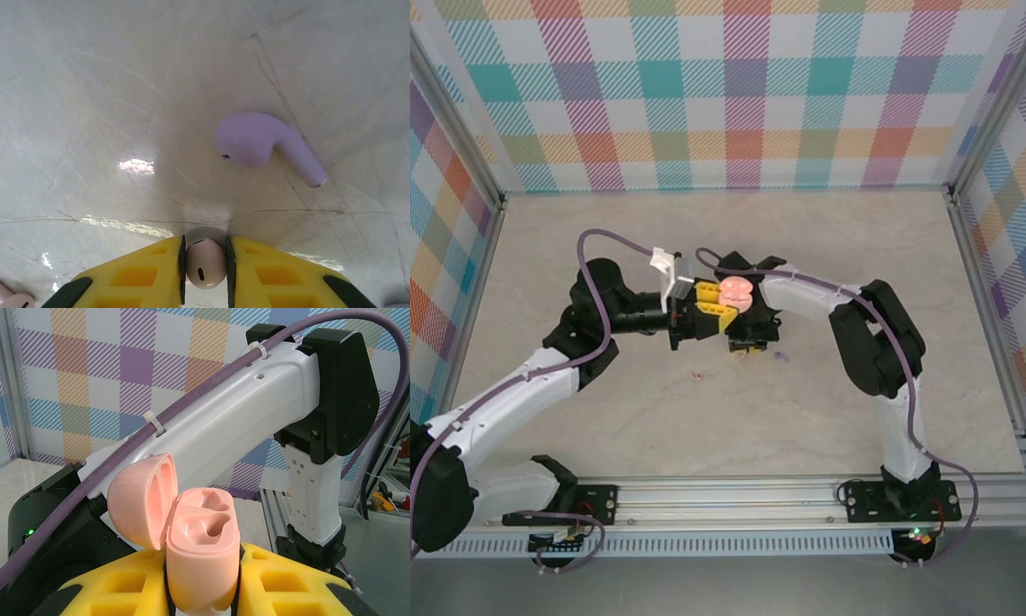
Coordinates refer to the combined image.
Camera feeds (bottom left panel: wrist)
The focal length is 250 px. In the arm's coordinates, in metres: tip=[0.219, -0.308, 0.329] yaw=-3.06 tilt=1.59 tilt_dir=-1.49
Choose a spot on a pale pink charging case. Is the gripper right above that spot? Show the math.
Pale pink charging case: pixel (201, 565)
Going straight down, the gripper lands at: (203, 558)
Offset right in the picture ≈ -0.004 m
Offset up in the picture ≈ -0.025 m
Picture right, in the arm's axes = (cos(yaw), sin(yaw)) = (cos(-3.06), sin(-3.06)) = (-0.997, -0.082)
Picture up, in the arm's axes = (-sin(yaw), cos(yaw)) = (0.082, -0.997)
Move = offset right × picture right + offset up × picture up = -0.004 × (-0.997, -0.082) + (-0.025) × (0.082, -0.997) = (0.002, 0.025) m
Goal = tip + move = (0.219, -0.308) + (0.002, 0.025) = (0.221, -0.283) m
Length of the move = √(0.002² + 0.025²) = 0.025 m
Lined up (within 0.02 m)? 0.025 ≥ 0.02, so no
